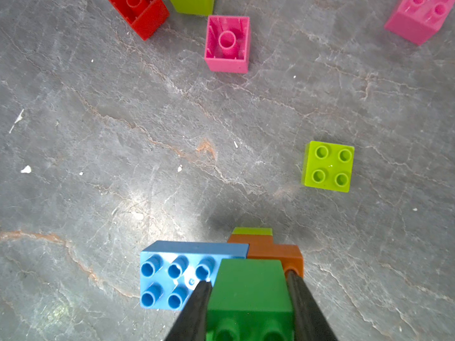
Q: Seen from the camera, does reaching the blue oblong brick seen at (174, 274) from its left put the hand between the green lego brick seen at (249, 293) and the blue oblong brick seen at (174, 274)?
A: no
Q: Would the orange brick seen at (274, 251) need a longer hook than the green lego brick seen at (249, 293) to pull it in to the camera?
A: yes
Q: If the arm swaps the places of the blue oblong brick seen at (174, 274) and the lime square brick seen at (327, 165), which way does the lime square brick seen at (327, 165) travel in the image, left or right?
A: left
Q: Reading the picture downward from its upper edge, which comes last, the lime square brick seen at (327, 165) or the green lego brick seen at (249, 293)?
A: the green lego brick
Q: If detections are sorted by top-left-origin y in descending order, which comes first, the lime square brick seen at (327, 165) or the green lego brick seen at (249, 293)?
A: the green lego brick
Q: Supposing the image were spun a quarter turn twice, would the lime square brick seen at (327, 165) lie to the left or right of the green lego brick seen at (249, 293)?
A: left
